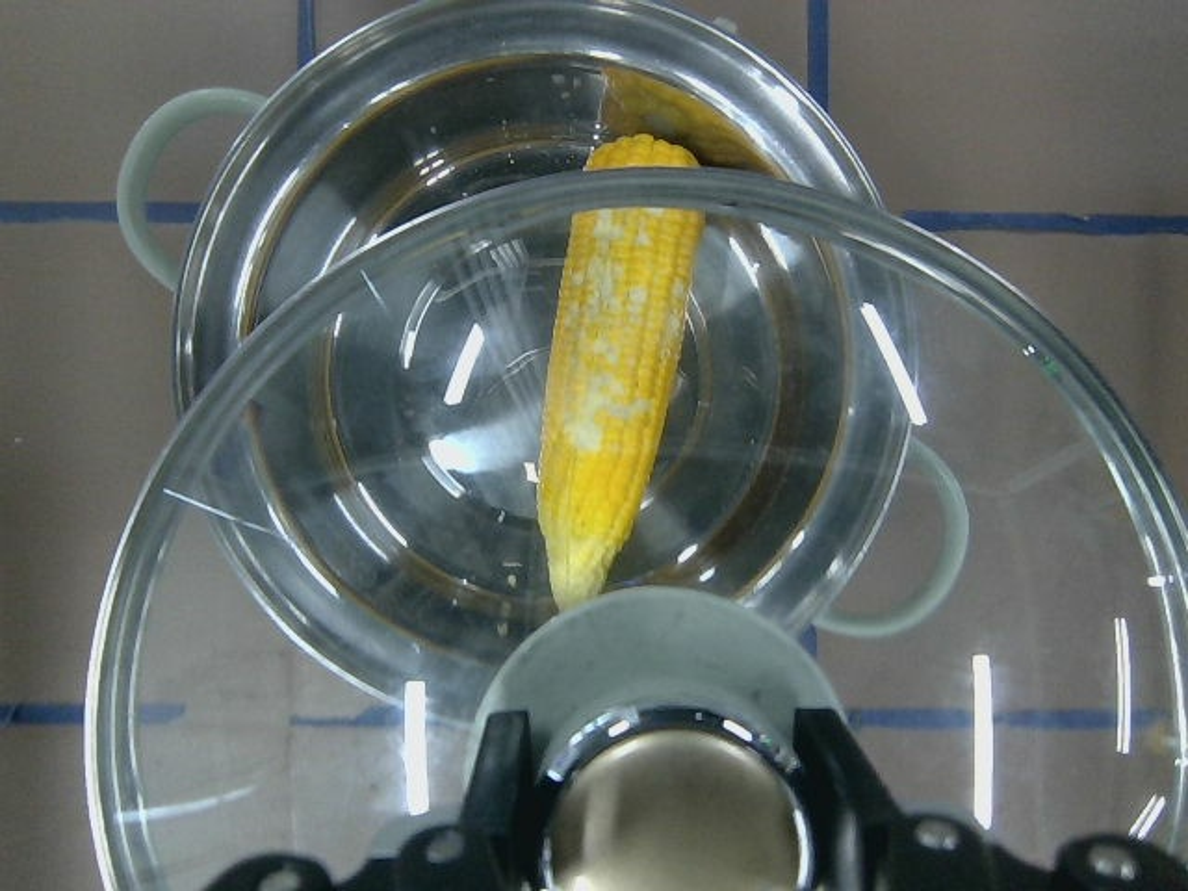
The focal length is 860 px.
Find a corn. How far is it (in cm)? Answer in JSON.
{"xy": [628, 258], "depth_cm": 30.9}
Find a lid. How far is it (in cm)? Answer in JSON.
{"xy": [979, 593], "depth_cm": 41.3}
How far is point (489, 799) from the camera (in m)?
0.125
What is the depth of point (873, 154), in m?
0.404
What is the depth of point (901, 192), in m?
0.405
